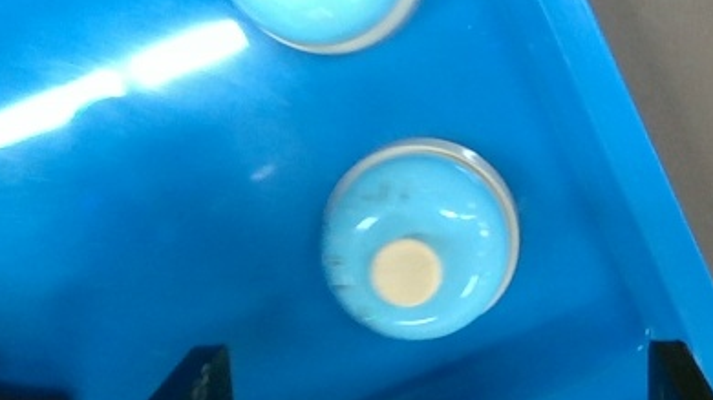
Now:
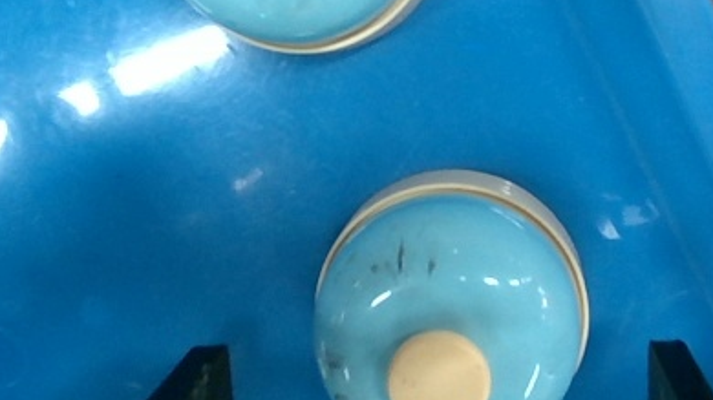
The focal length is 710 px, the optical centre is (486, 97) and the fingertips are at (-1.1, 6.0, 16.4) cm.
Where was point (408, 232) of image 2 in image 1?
[390, 176]
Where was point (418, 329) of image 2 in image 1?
[394, 239]
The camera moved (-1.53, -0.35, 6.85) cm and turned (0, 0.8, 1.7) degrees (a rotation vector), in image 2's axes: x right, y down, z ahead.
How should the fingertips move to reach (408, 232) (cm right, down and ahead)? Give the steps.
Same point in image 1: (390, 176)
Lens distortion: small
Without the rotation = (390, 176) rotated by (0, -0.8, -1.7) degrees = (382, 179)
Shift in y = 179 - 232 = -53 px
Pixels from centre = 179 - 97 = 82 px
Depth = (focal length · move down - pixels from centre · move ahead) / shift = (710 · (-0.35) - 82 · 6.85) / (-53) = (-248.5 - 561.7) / (-53) = -810.2 / (-53) = 15.3 cm
Right of the camera = (x - centre x) · depth / focal length = (408 - 486) · 15.3 / 710 = -1.7 cm
Down from the camera = (y - centre y) · depth / focal length = (232 - 97) · 15.3 / 710 = 2.9 cm
From the fingertips = (right, down, depth) - fingertips = (-1.7, 2.9, 15.3) - (-1.1, 6.0, 16.4) = (-0.6, -3.1, -1.1) cm
Between the fingers? no
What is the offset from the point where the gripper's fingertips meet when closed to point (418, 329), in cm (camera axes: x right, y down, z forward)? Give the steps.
Same point in image 1: (394, 239)
Lens distortion: small
Without the rotation = (394, 239) rotated by (0, -0.8, -1.7) degrees = (388, 242)
Shift in y = 242 - 329 = -87 px
Pixels from centre = 242 - 97 = 145 px
Depth = (focal length · move down - pixels from centre · move ahead) / shift = (710 · (-0.35) - 145 · 6.85) / (-87) = (-248.5 - 993.25) / (-87) = -1241.75 / (-87) = 14.3 cm
Right of the camera = (x - centre x) · depth / focal length = (418 - 486) · 14.3 / 710 = -1.4 cm
Down from the camera = (y - centre y) · depth / focal length = (329 - 97) · 14.3 / 710 = 4.7 cm
From the fingertips = (right, down, depth) - fingertips = (-1.4, 4.7, 14.3) - (-1.1, 6.0, 16.4) = (-0.3, -1.3, -2.1) cm
Between the fingers? maybe
